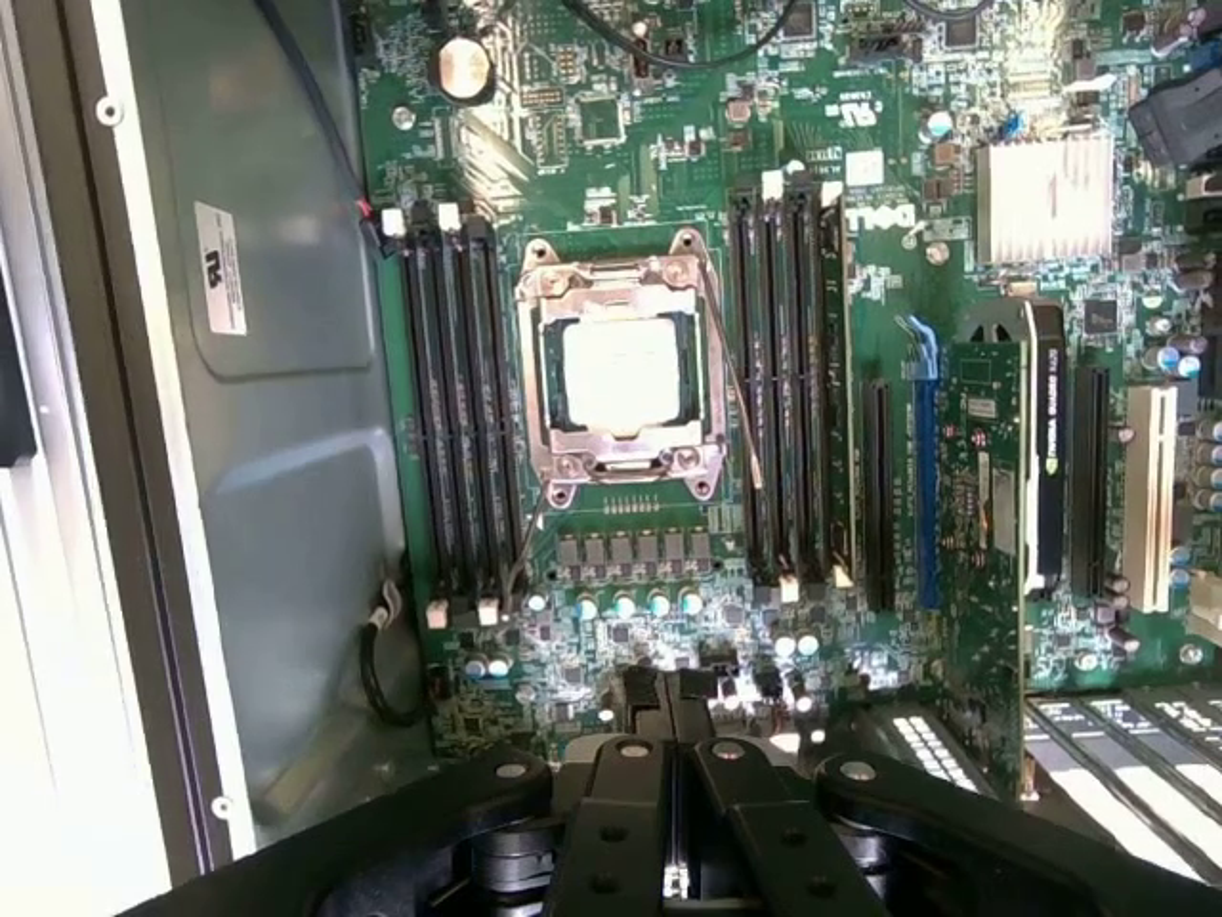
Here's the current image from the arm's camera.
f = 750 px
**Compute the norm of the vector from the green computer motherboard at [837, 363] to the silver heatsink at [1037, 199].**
9.2 cm

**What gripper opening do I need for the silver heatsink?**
4.6 cm

